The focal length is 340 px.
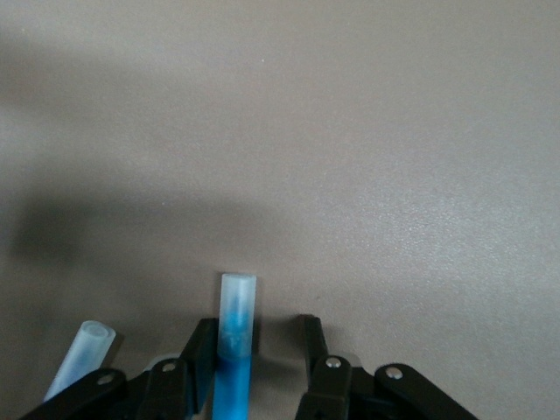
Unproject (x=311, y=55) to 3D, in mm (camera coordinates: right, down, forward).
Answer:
(14, -74, 159)

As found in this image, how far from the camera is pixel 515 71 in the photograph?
0.158 metres

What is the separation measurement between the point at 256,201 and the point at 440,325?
101 millimetres

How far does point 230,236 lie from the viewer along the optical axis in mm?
156

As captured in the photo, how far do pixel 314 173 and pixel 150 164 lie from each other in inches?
3.00

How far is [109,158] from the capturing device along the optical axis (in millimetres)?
158

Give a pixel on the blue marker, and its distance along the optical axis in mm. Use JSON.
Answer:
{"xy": [234, 346], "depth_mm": 141}

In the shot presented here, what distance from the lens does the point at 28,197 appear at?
0.517 ft

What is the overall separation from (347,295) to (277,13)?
0.136m

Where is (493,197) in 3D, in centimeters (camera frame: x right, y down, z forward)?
(9.8, -0.7, 15.5)

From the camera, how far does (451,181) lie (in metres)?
0.156

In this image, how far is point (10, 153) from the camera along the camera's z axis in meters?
0.159

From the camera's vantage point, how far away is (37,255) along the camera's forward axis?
0.513 ft

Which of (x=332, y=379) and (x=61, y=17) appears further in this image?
(x=61, y=17)

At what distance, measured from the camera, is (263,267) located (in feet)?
0.508

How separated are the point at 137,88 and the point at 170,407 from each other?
0.448ft

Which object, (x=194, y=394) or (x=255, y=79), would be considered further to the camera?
(x=255, y=79)
